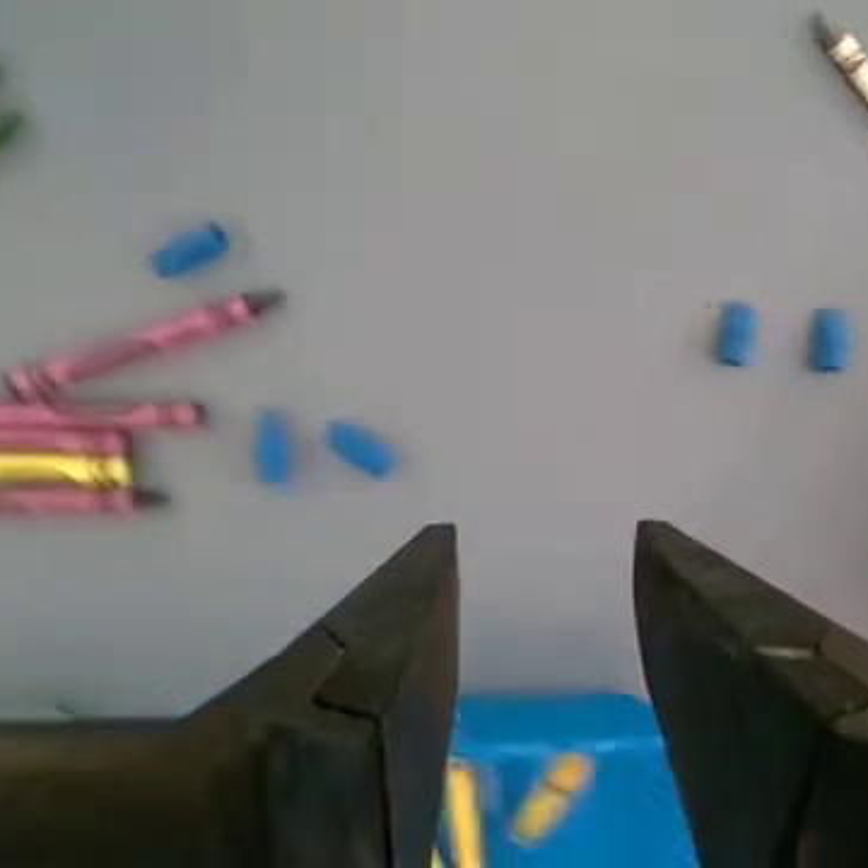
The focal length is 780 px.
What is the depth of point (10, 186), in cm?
24.6
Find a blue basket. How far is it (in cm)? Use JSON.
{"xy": [620, 828], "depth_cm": 31.5}
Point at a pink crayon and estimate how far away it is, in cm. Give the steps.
Pixel: (208, 321)
Endpoints: (11, 389), (281, 299)
Size in the image = √((281 − 11)² + (389 − 299)²) = 285 px
Real size ≈ 9.0 cm
Depth = focal length × real size ÷ size in the image = 780 × 9.0 ÷ 285 = 24.6 cm
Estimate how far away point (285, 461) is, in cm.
27.0
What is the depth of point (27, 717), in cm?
26.6
